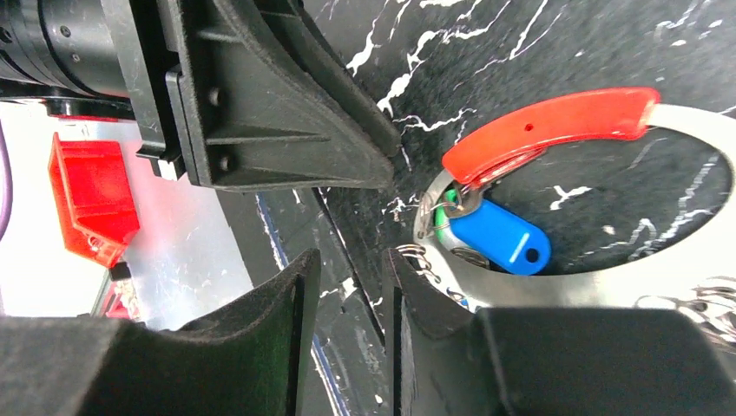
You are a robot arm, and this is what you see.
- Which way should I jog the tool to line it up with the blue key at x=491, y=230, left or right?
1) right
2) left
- 1
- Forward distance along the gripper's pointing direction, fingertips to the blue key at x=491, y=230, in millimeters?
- 17mm
